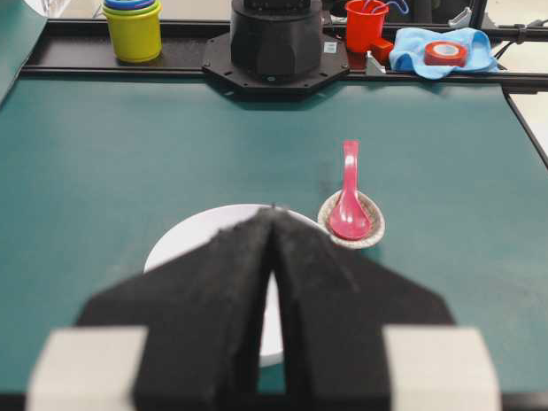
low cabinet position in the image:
no low cabinet in view
